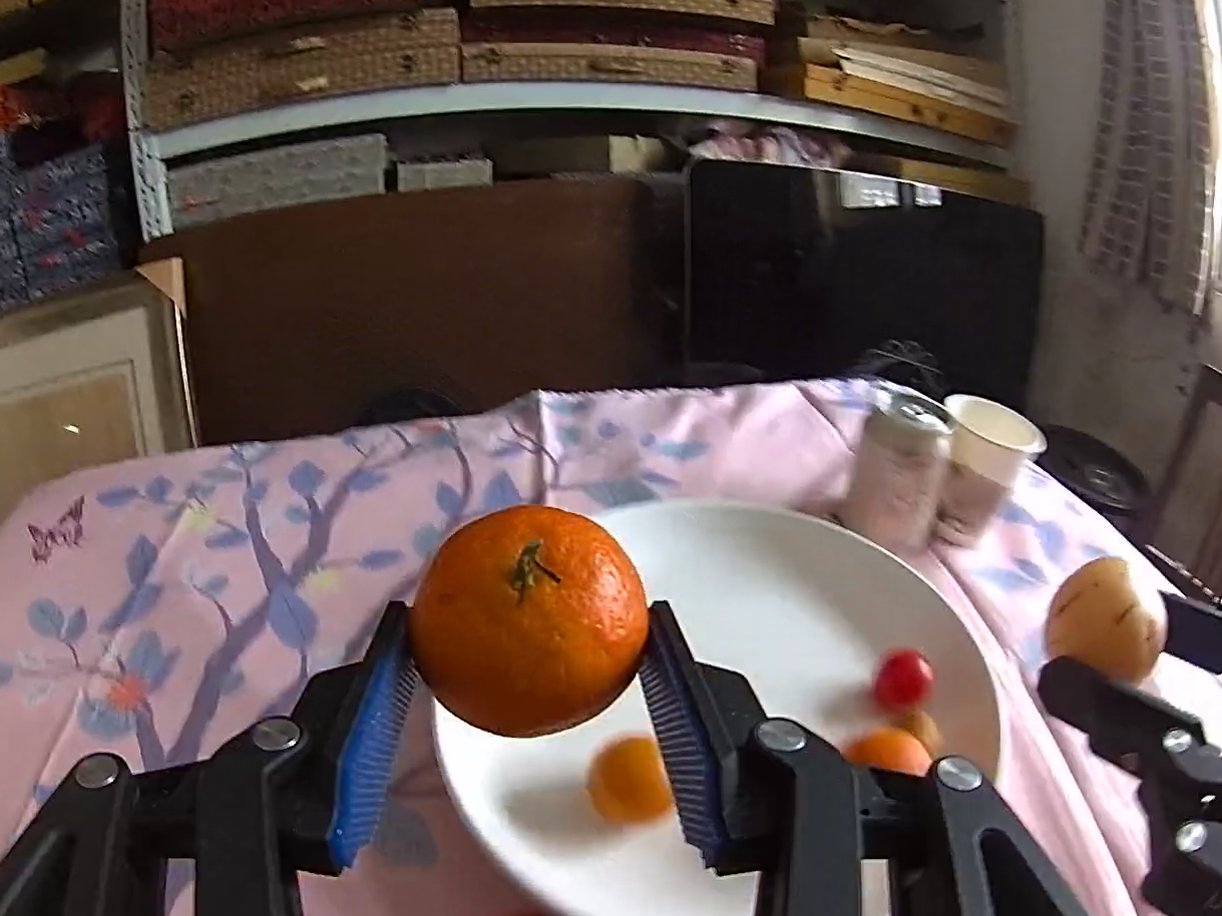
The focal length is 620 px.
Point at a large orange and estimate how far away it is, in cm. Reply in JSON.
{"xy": [526, 627], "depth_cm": 9.9}
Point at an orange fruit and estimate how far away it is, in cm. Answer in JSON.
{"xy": [627, 781], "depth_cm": 19.7}
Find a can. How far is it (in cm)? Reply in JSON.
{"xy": [899, 464], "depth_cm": 31.8}
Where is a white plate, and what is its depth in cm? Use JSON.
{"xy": [788, 600], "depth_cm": 31.2}
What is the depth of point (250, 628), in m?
0.310
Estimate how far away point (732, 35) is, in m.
0.921
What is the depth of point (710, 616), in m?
0.309
